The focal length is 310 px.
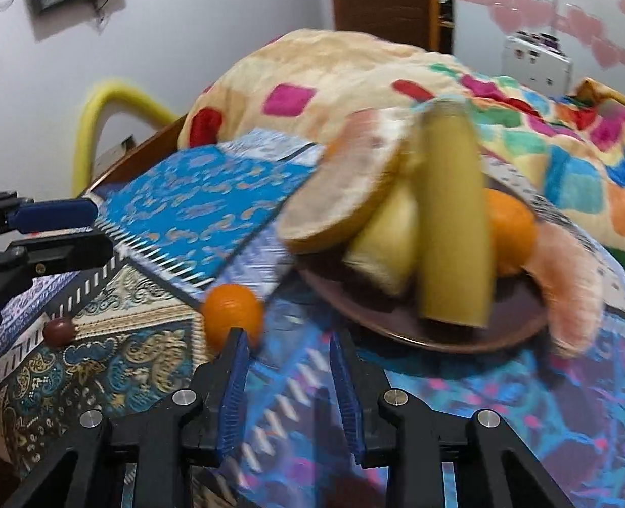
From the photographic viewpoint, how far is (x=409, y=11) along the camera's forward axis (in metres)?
1.79

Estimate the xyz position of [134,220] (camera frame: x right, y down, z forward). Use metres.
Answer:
(-0.165, -0.033, 0.258)

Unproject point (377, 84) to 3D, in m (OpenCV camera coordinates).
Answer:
(0.121, -0.302, 0.494)

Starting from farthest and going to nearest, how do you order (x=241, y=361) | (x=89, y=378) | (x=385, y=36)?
(x=385, y=36) → (x=89, y=378) → (x=241, y=361)

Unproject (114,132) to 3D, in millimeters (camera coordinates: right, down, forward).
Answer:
(-803, -513, 1029)

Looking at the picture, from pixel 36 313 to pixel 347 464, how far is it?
0.25 meters

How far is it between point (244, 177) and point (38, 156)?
1.06 meters

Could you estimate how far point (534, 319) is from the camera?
139mm

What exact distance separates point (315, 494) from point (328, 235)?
125 mm

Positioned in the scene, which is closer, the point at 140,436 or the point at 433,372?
the point at 140,436

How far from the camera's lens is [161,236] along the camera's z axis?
23.7 centimetres

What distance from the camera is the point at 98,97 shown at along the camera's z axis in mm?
871

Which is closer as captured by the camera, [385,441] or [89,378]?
[385,441]

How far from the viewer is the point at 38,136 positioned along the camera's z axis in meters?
0.73

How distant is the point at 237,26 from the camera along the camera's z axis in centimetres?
141.0

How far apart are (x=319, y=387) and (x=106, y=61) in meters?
1.36

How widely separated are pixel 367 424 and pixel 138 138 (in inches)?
57.12

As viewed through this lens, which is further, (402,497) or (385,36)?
(385,36)

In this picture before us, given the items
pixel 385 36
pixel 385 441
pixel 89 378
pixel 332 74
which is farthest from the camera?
pixel 385 36

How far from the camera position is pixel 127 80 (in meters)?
0.98

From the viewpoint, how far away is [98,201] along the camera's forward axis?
460 millimetres

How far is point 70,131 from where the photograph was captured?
0.84 m

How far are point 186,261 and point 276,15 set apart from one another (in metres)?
2.17
